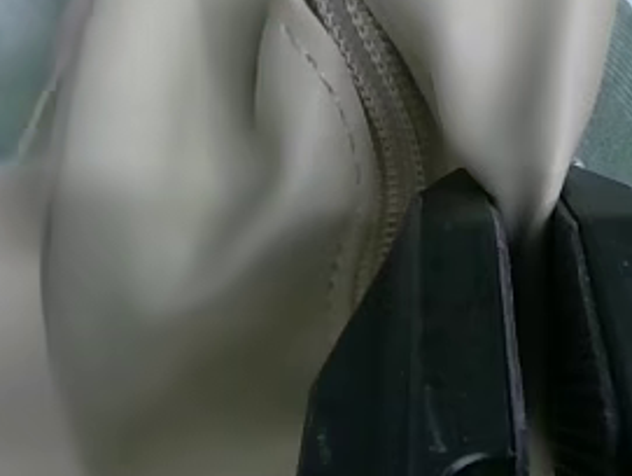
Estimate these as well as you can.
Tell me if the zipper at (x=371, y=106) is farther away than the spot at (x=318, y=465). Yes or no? yes
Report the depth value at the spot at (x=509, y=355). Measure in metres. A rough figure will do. About 0.07 metres.
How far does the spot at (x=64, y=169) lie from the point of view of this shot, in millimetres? Close to 114 millimetres.
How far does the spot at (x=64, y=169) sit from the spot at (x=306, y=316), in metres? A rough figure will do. That's roughly 0.03 metres.
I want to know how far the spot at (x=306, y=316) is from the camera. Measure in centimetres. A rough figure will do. Its depth is about 11 centimetres.
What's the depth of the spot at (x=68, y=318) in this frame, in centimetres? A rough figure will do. Looks like 12 centimetres.
